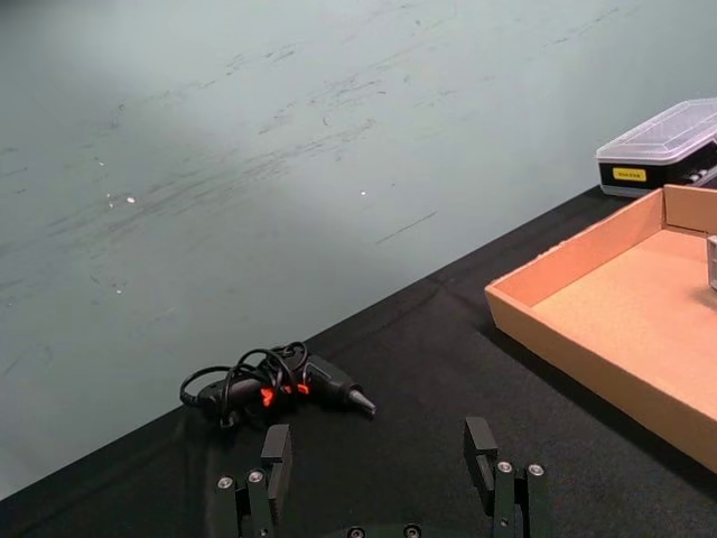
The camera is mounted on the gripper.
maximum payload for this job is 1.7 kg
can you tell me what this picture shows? a gripper's two dark fingers over a black surface, with a black glue gun wrapped in its cord by a scuffed wall, an open cardboard box on the right and a clear-lidded case behind it.
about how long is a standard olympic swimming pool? an olympic swimming pool is 50 metres long.
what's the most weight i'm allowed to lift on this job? 1.7 kg
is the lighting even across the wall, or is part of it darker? uneven, darker at the top left
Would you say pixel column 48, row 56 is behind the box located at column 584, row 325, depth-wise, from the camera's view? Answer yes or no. yes
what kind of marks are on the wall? dark scuffs and scratches
